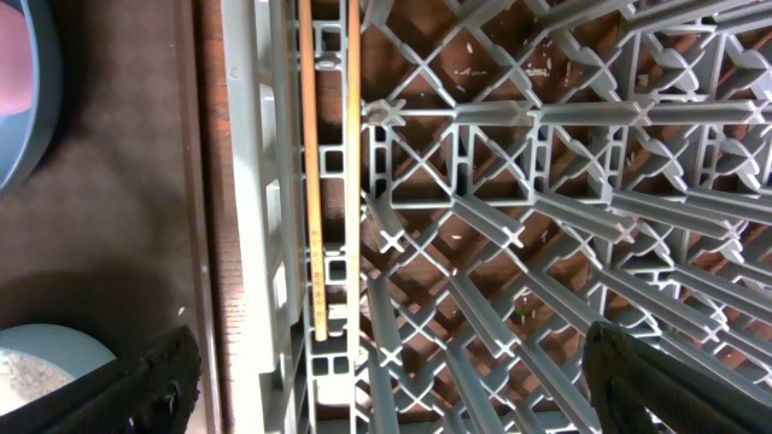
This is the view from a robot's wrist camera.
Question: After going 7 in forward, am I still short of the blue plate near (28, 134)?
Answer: no

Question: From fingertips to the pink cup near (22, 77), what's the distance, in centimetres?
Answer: 24.6

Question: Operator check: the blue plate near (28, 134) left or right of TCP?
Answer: left

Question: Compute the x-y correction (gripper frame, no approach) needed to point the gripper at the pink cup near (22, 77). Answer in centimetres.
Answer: left: 19.2, then up: 5.2

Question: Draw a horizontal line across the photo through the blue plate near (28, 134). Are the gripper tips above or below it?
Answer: below

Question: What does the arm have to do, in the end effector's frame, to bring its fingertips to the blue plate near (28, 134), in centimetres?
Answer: left: 16.1, then up: 3.2, then forward: 10.2

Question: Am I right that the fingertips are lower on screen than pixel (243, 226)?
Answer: yes

